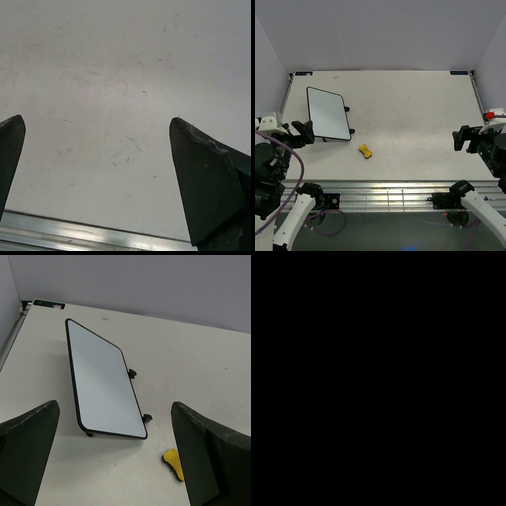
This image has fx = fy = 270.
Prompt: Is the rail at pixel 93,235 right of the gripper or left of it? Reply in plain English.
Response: Left, that's it.

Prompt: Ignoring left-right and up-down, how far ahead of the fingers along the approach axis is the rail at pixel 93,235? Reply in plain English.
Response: Approx. 1 centimetre.

